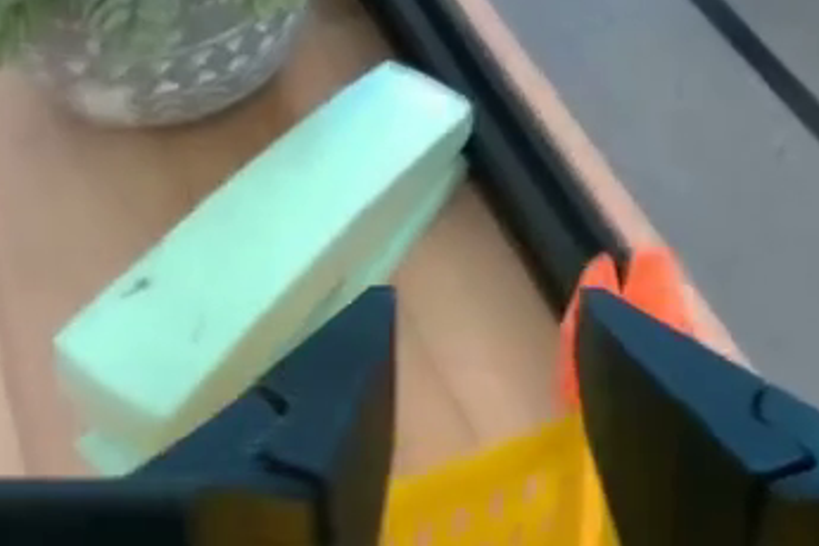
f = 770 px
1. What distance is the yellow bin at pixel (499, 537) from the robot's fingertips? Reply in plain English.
From the fingertips, the distance to the yellow bin at pixel (499, 537) comes to 51mm.
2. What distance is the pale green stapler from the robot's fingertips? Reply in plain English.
From the fingertips, the distance to the pale green stapler comes to 60mm.
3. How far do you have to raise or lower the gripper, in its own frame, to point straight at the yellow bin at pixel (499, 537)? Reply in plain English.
The up/down move of the end effector in its own frame that lines it up with the yellow bin at pixel (499, 537) is 50mm down.
